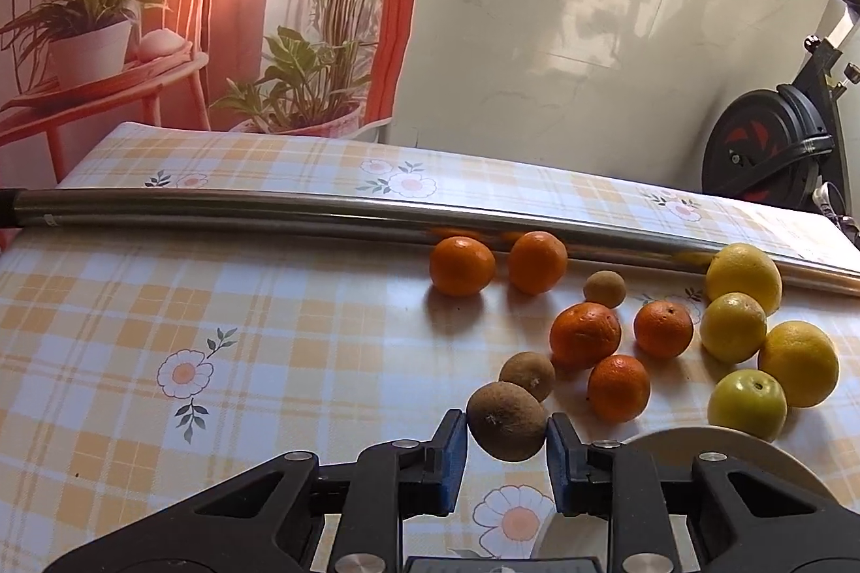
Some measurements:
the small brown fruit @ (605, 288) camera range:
31 cm
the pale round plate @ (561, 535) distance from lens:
18 cm
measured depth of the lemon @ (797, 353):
27 cm
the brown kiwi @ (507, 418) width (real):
3 cm
